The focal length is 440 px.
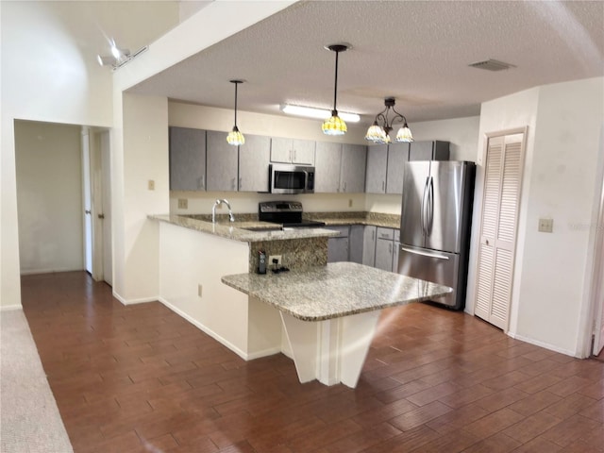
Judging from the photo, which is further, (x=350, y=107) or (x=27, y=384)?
(x=350, y=107)

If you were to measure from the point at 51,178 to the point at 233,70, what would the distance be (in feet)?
13.1

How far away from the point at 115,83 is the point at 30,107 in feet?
2.77

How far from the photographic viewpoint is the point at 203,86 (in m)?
4.03

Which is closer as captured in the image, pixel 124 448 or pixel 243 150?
pixel 124 448

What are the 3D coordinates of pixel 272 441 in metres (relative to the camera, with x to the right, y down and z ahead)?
(-0.16, 1.15, 2.35)

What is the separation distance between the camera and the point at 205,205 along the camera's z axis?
5.53 metres

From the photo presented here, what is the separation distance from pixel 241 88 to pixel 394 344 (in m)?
2.71

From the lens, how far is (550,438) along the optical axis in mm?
2453

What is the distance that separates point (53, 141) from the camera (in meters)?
5.98

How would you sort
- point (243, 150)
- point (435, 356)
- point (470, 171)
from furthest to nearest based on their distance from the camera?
point (243, 150), point (470, 171), point (435, 356)

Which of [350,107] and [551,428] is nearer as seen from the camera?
[551,428]

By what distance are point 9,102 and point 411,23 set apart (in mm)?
3873

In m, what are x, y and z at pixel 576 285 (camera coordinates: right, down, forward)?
(2.25, 0.48, 3.59)

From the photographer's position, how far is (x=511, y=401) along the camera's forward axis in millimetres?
2848

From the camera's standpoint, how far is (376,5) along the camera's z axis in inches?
81.1

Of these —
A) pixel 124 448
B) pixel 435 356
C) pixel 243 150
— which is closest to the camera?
pixel 124 448

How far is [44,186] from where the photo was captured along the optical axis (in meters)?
6.01

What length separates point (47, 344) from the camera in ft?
11.7

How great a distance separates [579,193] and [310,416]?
276cm

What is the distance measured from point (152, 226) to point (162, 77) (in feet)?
5.52

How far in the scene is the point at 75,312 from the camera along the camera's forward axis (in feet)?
14.4

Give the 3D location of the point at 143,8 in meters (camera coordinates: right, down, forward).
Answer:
(-1.71, -2.35, 4.73)
